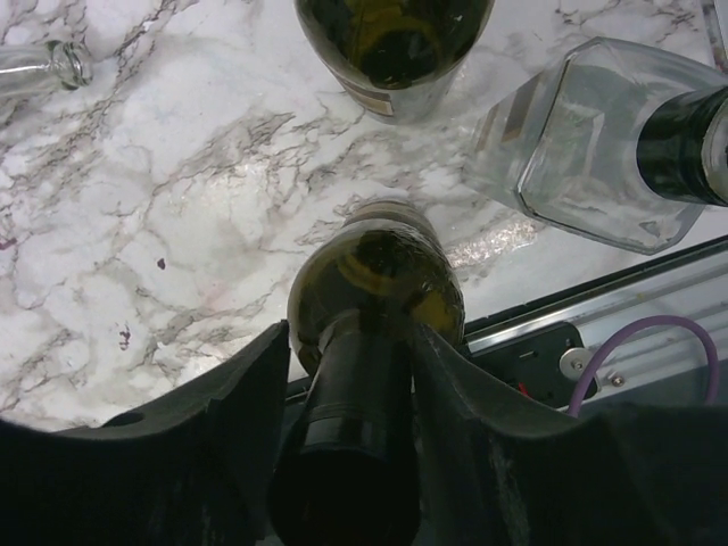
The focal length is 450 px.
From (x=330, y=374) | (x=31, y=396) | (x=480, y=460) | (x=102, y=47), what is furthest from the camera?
(x=31, y=396)

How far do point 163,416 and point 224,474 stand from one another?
1.5 cm

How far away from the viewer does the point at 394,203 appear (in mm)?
317

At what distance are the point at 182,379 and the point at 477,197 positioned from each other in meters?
0.31

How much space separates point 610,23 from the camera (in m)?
0.31

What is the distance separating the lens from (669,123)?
11.0cm

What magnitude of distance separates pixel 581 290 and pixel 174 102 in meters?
0.36

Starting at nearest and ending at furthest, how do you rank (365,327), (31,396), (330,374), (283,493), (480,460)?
(480,460) < (283,493) < (330,374) < (365,327) < (31,396)

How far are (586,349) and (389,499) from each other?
0.33 meters

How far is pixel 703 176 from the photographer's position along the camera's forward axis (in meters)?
0.10

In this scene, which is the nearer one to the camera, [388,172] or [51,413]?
[388,172]

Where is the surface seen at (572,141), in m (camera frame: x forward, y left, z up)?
(0.144, -0.067, 0.044)

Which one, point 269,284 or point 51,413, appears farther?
point 51,413

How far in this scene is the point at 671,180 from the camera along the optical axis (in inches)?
4.37

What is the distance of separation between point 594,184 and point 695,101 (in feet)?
0.13

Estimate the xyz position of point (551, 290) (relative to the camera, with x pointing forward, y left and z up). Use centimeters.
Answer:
(36.2, -15.0, -1.2)

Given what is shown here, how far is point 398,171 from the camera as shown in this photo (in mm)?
349

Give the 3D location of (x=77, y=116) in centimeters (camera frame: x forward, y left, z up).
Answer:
(35.8, 23.5, 13.0)

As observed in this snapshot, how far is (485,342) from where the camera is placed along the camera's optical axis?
1.235 ft

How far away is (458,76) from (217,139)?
193mm

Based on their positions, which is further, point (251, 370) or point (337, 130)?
point (337, 130)

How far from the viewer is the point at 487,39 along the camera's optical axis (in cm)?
32.1

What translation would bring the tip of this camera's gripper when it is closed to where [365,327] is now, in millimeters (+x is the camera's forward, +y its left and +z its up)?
(0, -5, 3)

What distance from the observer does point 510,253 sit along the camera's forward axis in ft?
1.17

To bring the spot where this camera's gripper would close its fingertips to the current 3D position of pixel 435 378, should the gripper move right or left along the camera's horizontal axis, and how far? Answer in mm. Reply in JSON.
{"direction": "right", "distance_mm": 22}

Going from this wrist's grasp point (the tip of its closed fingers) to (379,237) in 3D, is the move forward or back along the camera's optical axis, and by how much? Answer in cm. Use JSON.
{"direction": "forward", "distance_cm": 2.7}

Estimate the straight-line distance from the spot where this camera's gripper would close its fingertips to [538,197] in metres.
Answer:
0.08
